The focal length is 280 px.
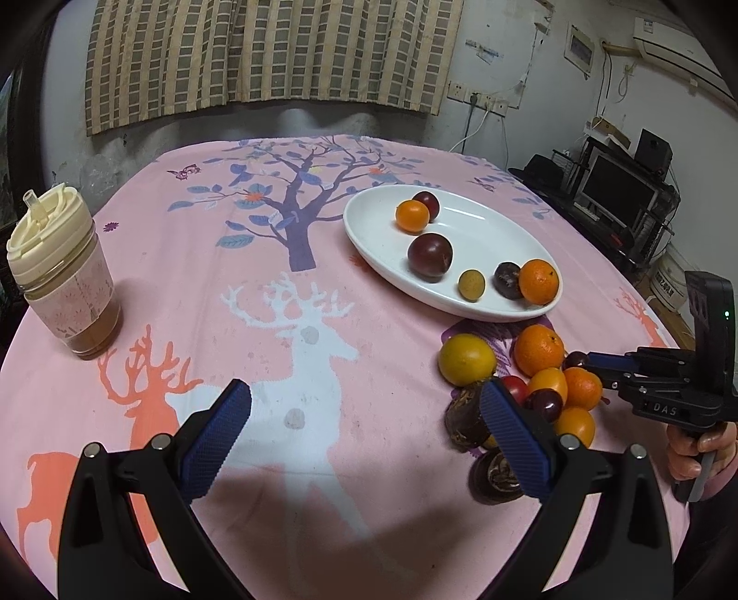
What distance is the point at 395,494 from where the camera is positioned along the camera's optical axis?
132 mm

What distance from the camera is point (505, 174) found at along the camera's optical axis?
65.2 cm

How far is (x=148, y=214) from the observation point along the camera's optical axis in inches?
11.48

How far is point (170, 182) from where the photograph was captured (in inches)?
14.50

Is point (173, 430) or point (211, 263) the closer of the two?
point (173, 430)

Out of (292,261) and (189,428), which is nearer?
(189,428)

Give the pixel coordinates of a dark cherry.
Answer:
[575,359]

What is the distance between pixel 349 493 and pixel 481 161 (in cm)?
85.9

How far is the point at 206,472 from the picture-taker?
0.218 ft

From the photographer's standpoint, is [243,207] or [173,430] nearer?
[173,430]

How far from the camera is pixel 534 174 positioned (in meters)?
1.074

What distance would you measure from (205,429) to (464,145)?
1.408 meters

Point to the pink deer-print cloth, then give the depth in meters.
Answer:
[194,286], 0.219 meters

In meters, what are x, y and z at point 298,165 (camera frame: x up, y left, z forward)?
(0.246, 0.118, 0.454)

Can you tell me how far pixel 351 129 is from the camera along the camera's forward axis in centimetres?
99.1

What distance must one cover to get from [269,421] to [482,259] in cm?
28.6

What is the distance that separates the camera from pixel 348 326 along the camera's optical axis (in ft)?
0.715

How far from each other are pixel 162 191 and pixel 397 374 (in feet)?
1.448

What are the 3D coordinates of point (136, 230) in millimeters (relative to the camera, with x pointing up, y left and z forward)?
(92, 289, 263)
